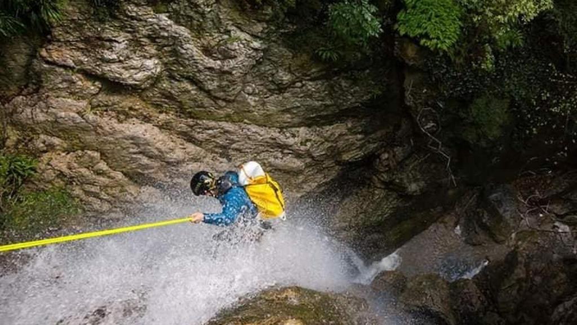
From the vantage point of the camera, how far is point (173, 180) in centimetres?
862

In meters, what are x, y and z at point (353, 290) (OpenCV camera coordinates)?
(1.30, 2.57, 8.82)

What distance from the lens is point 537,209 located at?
34.5 feet

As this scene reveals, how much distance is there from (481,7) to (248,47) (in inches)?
162

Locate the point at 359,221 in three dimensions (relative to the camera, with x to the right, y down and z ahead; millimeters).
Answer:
(1680, 1398, 10398)

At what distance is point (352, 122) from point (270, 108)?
186 cm

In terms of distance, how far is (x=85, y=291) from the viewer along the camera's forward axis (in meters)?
7.03

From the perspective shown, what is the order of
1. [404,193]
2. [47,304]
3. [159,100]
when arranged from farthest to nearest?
1. [404,193]
2. [159,100]
3. [47,304]

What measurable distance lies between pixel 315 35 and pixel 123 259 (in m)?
5.41

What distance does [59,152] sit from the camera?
7703 millimetres

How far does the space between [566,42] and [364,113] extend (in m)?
3.91

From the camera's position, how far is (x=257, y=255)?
852 centimetres

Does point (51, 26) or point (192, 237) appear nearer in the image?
point (51, 26)

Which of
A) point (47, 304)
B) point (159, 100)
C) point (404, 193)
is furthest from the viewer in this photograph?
point (404, 193)

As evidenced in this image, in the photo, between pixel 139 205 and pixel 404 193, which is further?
pixel 404 193

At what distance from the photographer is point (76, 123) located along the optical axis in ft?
24.8

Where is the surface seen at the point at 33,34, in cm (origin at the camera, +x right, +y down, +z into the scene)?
(-410, -205, 705)

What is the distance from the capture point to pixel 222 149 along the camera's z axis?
8703 mm

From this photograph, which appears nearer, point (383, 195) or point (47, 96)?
point (47, 96)

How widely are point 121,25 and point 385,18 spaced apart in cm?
467

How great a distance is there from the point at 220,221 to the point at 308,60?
370 centimetres

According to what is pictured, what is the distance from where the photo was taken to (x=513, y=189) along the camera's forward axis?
10.8 metres

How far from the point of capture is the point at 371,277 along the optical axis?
35.8 ft
